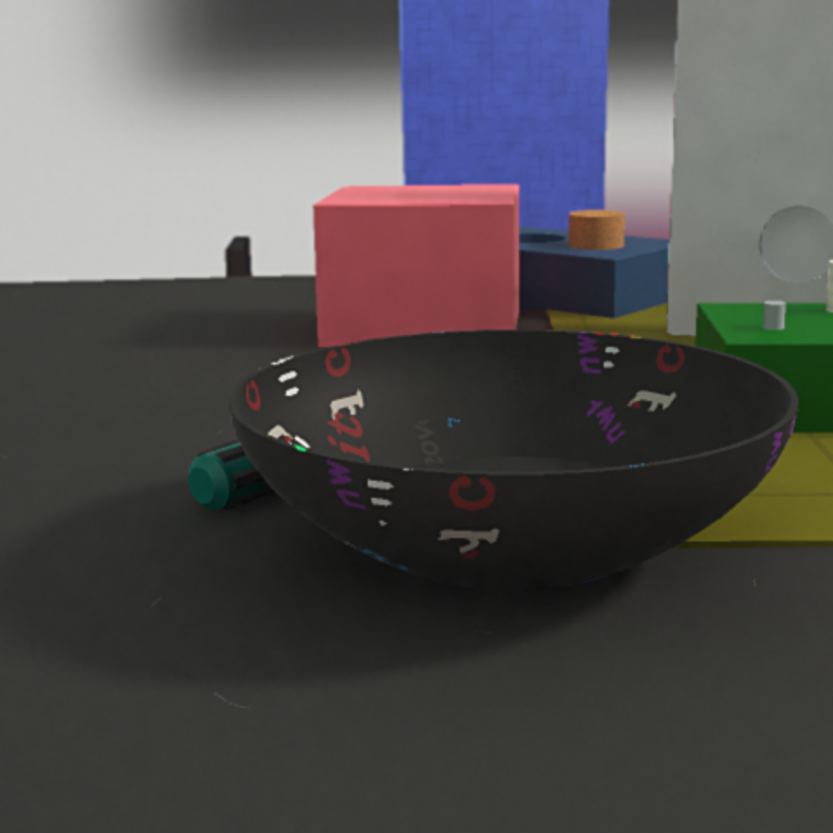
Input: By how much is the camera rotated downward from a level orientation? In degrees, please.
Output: 16
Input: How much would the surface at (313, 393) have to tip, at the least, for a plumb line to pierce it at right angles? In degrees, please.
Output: 64
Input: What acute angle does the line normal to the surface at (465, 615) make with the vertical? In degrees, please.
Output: 0
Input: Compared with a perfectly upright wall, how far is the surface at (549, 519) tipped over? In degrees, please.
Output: 26
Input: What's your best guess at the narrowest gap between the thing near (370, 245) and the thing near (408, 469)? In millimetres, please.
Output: 168
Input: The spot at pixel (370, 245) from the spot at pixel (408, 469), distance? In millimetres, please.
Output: 317
